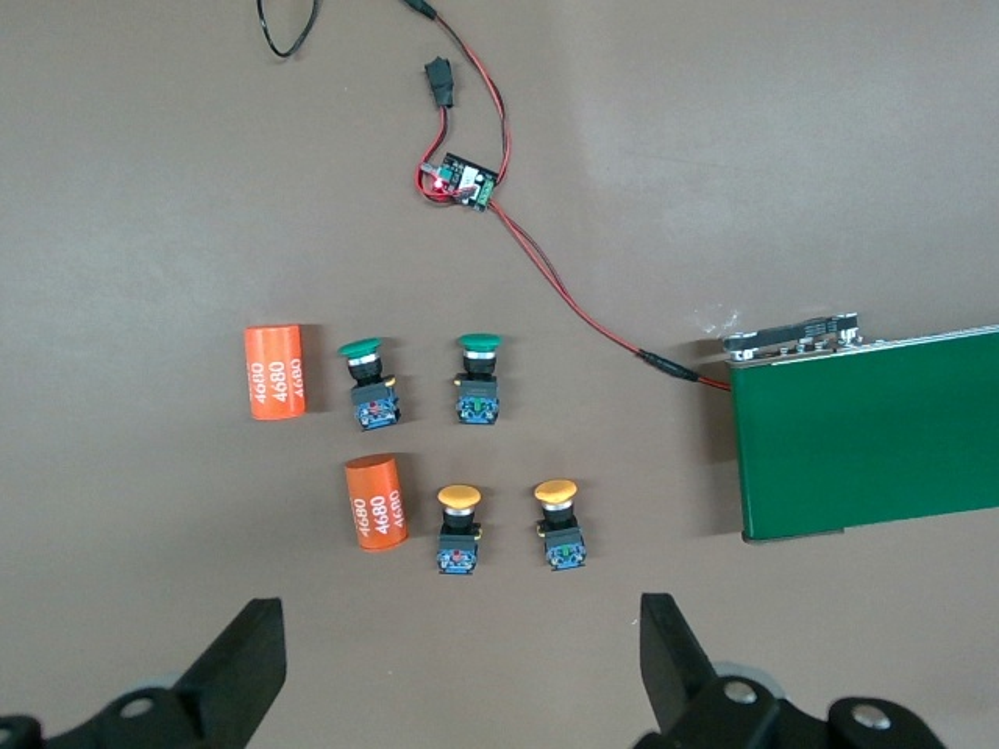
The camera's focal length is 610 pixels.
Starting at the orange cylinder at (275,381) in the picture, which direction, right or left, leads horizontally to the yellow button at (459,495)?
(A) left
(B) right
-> B
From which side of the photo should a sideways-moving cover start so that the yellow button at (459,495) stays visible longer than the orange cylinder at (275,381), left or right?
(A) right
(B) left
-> B
